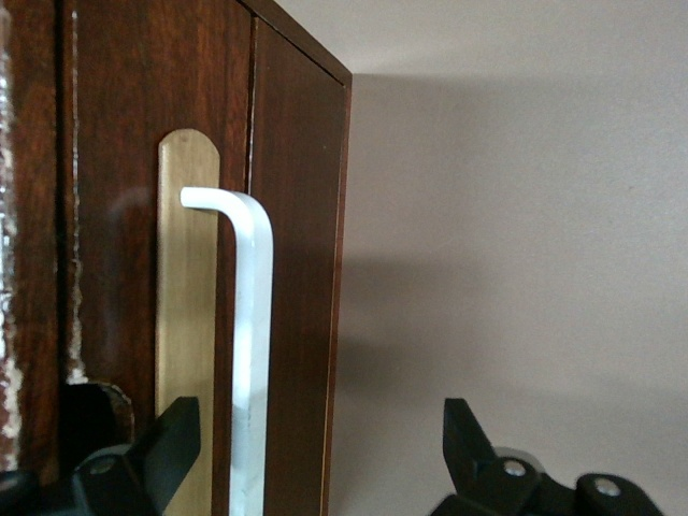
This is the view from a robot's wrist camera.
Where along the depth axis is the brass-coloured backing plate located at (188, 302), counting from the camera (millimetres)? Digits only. 160
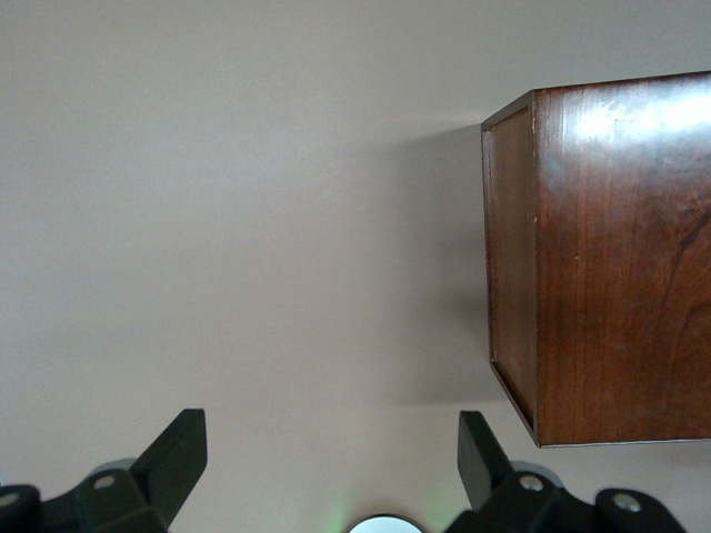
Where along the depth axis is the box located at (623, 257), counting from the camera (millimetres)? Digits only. 389
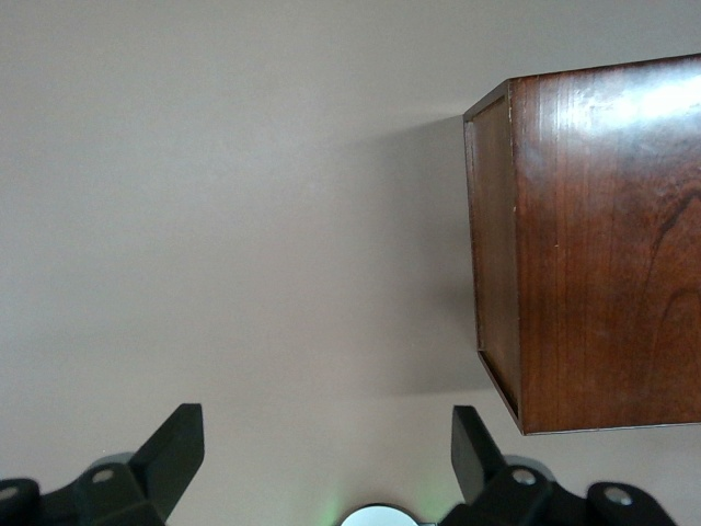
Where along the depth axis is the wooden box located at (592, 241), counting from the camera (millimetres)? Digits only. 386
